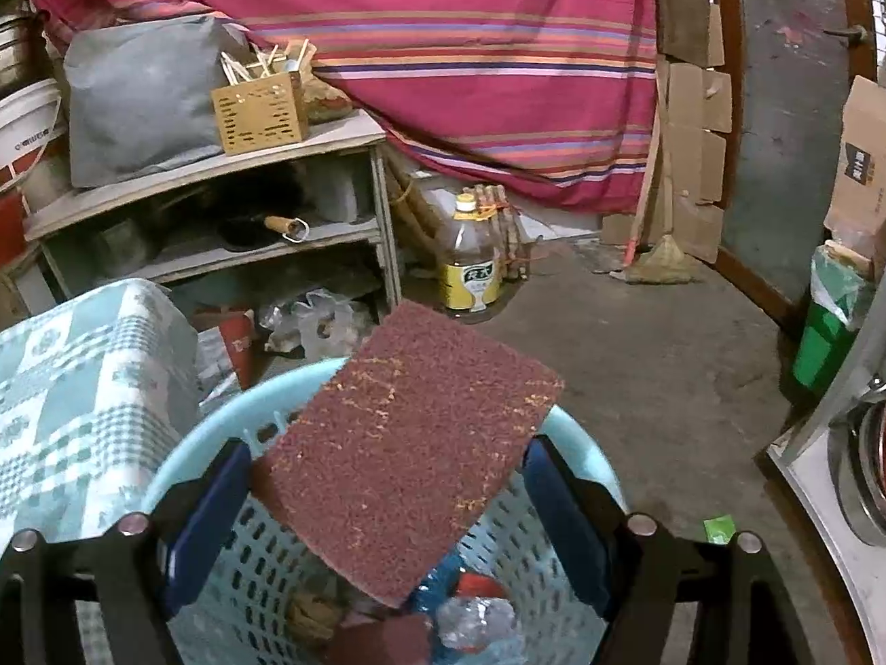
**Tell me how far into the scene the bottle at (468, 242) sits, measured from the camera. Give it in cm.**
101.8 centimetres

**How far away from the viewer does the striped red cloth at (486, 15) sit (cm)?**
83.4 centimetres

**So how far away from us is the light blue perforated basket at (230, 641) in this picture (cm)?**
19.1 centimetres

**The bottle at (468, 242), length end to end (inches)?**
12.2 inches

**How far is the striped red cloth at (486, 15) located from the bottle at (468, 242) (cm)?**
61.8 centimetres

